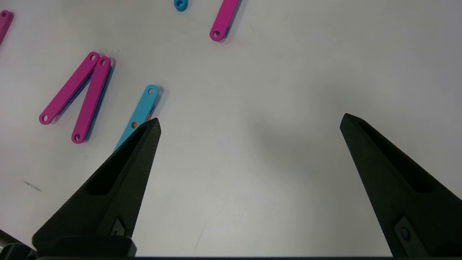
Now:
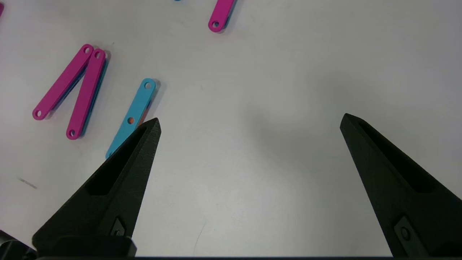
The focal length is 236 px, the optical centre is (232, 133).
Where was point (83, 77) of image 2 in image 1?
[89, 83]
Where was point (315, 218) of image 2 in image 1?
[312, 219]
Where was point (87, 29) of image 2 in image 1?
[93, 38]
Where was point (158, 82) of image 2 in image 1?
[162, 88]
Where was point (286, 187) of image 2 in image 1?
[284, 190]
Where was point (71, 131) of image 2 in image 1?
[76, 135]
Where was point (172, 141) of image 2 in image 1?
[174, 144]
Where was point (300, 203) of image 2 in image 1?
[298, 204]
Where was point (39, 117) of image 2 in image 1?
[45, 121]
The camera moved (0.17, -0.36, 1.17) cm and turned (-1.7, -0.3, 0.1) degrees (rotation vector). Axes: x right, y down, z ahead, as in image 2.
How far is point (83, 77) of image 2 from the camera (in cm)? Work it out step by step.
Same point in image 1: (89, 83)
Lens distortion: small
Corrected for the turn = (89, 83) rotated by (1.7, 0.3, -0.1) degrees = (90, 76)
Parallax in x = 90 - 83 = 7 px, too small to triangulate
Depth by eye ≈ 33.4 cm
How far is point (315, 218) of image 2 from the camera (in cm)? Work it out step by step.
Same point in image 1: (312, 219)
Lens distortion: small
Corrected for the turn = (312, 219) rotated by (1.7, 0.3, -0.1) degrees = (313, 211)
Parallax in y = 211 - 218 = -7 px, too small to triangulate
Depth by eye ≈ 25.9 cm
